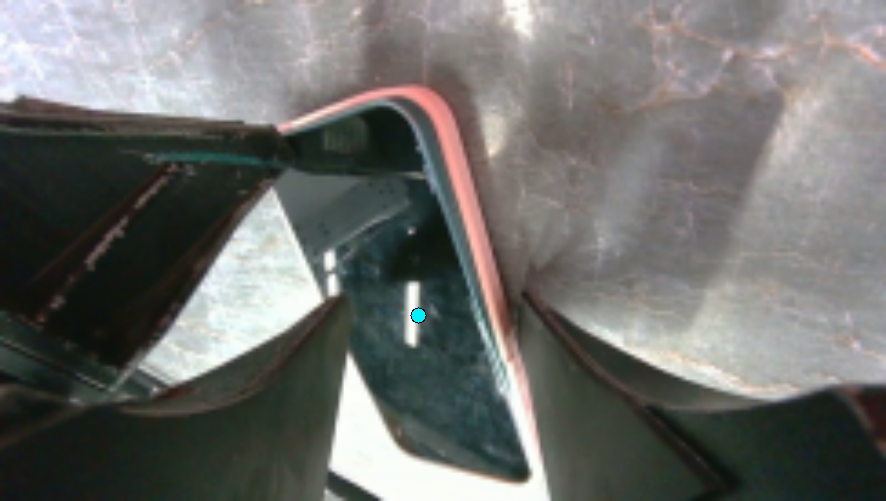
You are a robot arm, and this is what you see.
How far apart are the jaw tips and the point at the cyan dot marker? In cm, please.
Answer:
1.3 cm
